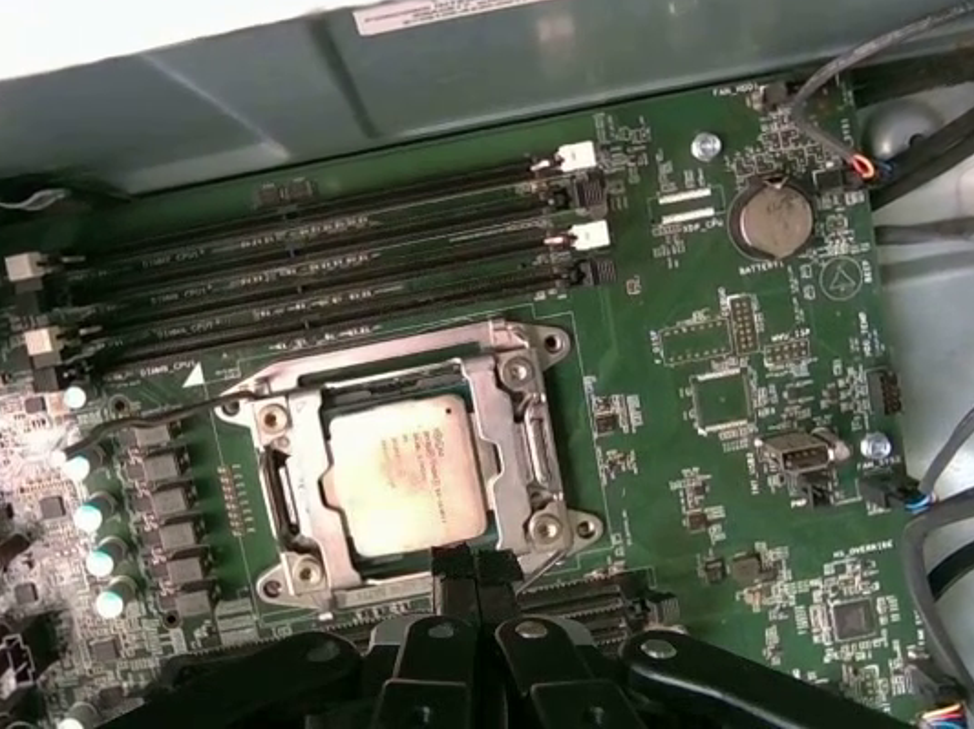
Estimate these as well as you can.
Input: Give your best guess for how wide the cpu near (408, 475) is.
(A) 2 cm
(B) 8 cm
(C) 4 cm
(D) 3 cm
Output: C
Input: distance from camera to the cpu near (408, 475)?
(A) 20 cm
(B) 6 cm
(C) 39 cm
(D) 11 cm
Output: A
